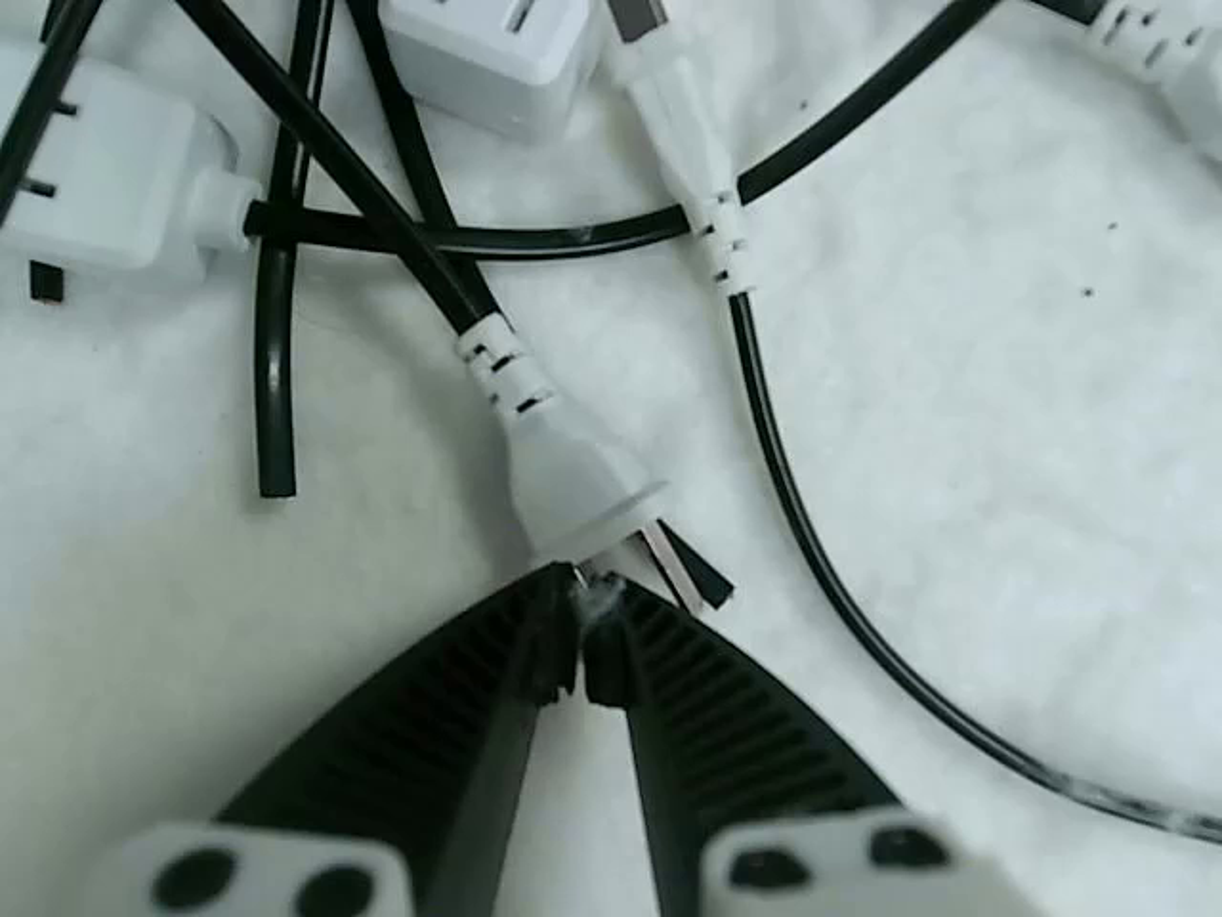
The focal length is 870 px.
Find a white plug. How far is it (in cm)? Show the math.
Location: (134, 195)
Edge pixels: (107, 273), (186, 101)
Span in the image = √((186 - 107)² + (273 - 101)²) = 189 px
Actual span ≈ 2.7 cm
Depth = focal length × actual span / span in the image = 870 × 2.7 / 189 = 12.4 cm
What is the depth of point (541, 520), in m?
0.127
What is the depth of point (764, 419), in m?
0.135
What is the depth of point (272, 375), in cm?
13.5
